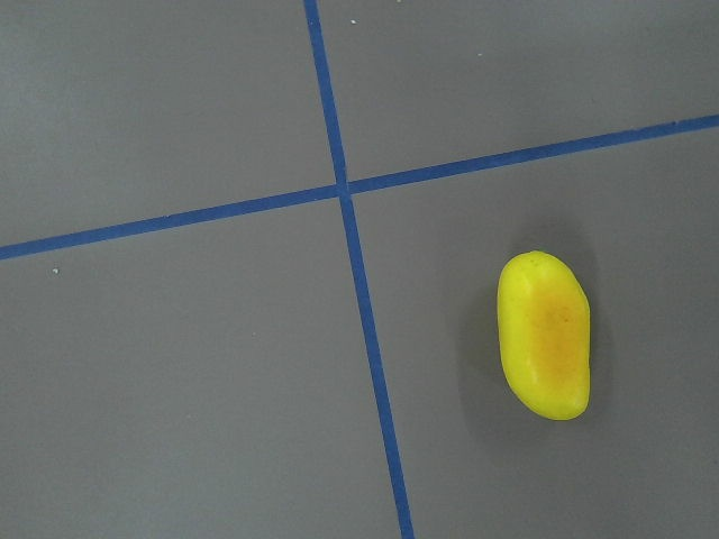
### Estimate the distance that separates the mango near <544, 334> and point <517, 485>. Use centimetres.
13.5

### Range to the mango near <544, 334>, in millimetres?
367

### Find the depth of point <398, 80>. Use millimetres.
414

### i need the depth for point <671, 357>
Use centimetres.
41.4

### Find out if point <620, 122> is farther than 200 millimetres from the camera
Yep

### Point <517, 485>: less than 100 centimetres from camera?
Yep

